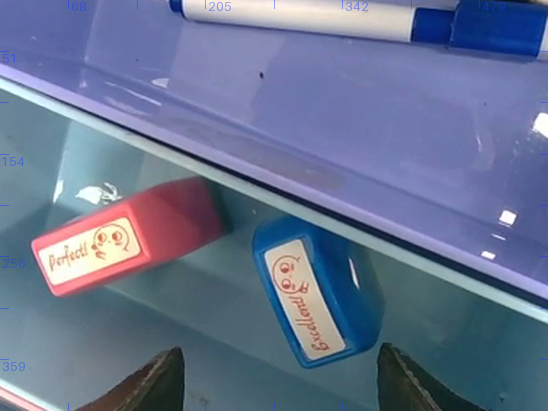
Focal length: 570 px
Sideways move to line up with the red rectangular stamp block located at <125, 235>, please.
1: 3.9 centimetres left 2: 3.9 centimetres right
1
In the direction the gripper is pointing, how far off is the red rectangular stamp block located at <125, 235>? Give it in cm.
2.1 centimetres
